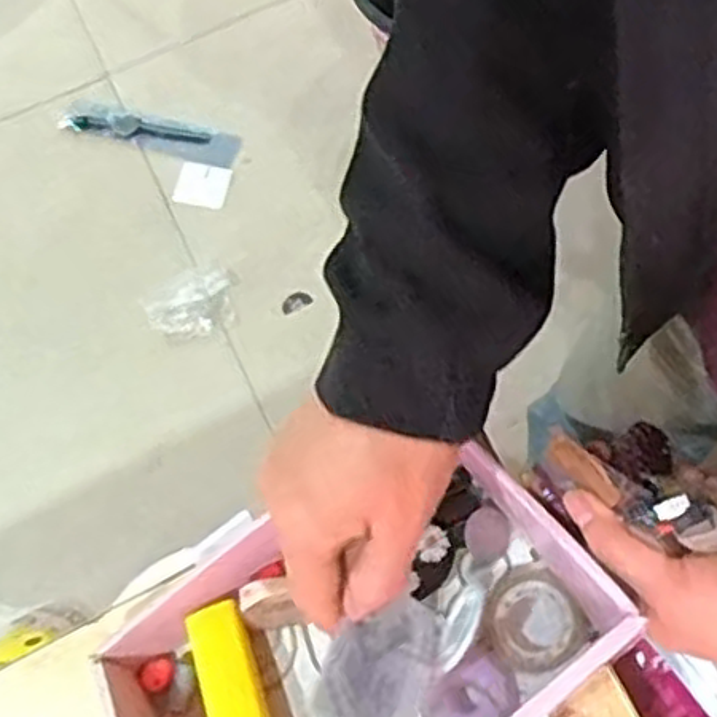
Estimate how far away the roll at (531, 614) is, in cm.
42.5
